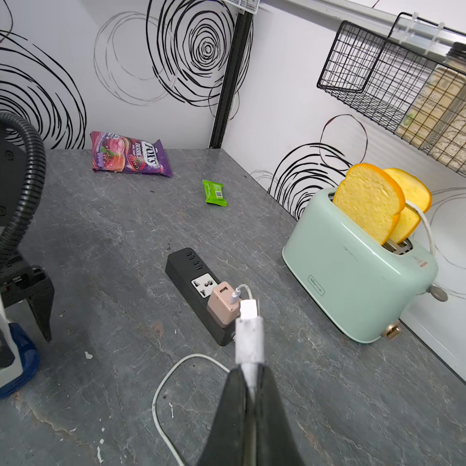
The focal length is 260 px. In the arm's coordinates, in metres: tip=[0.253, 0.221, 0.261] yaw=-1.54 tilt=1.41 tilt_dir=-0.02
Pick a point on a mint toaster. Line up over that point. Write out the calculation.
Mint toaster: at (364, 279)
Spot straight below the gripper: (251, 380)
Gap right in the picture: about 0.220 m
Gap up in the picture: about 0.237 m
Picture right, in the arm's axes = (cos(yaw), sin(yaw)) = (cos(-1.54), sin(-1.54)) = (0.031, -1.000)
Picture up, in the arm's axes = (-sin(yaw), cos(yaw)) = (1.000, 0.031)
Move = gap right * picture right + gap up * picture up = 0.220 * (0.031, -1.000) + 0.237 * (1.000, 0.031) = (0.244, -0.213) m
New position = tip + move = (0.253, 0.221) + (0.244, -0.213) = (0.497, 0.008) m
Length of the move = sqrt(0.244^2 + (-0.213)^2) = 0.324 m
Lined up already (within 0.02 m)? 0.324 >= 0.02, so no
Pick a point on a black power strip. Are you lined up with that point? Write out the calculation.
Black power strip: at (193, 277)
Spot straight below the gripper: (251, 380)
Gap right in the picture: about -0.030 m
Gap up in the picture: about 0.244 m
Picture right, in the arm's axes = (cos(yaw), sin(yaw)) = (cos(-1.54), sin(-1.54)) = (0.031, -1.000)
Picture up, in the arm's axes = (-sin(yaw), cos(yaw)) = (1.000, 0.031)
Move = gap right * picture right + gap up * picture up = -0.030 * (0.031, -1.000) + 0.244 * (1.000, 0.031) = (0.243, 0.038) m
New position = tip + move = (0.253, 0.221) + (0.243, 0.038) = (0.496, 0.259) m
Length of the move = sqrt(0.243^2 + 0.038^2) = 0.246 m
Lined up (within 0.02 m)? 0.246 >= 0.02, so no
